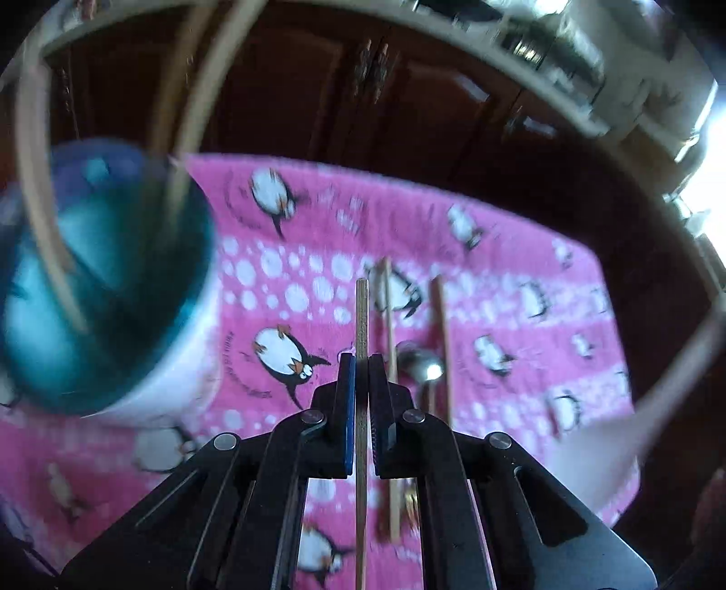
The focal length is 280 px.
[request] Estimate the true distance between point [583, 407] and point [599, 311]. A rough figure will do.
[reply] 7 inches.
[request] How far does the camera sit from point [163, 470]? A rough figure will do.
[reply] 5 inches.
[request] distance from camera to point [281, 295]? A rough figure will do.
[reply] 9 inches.
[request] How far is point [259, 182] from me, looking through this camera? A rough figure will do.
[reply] 9 inches.
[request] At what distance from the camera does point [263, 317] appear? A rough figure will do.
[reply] 8 inches.
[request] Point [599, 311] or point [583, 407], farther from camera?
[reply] Point [599, 311].
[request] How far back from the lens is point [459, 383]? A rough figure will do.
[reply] 9 inches.
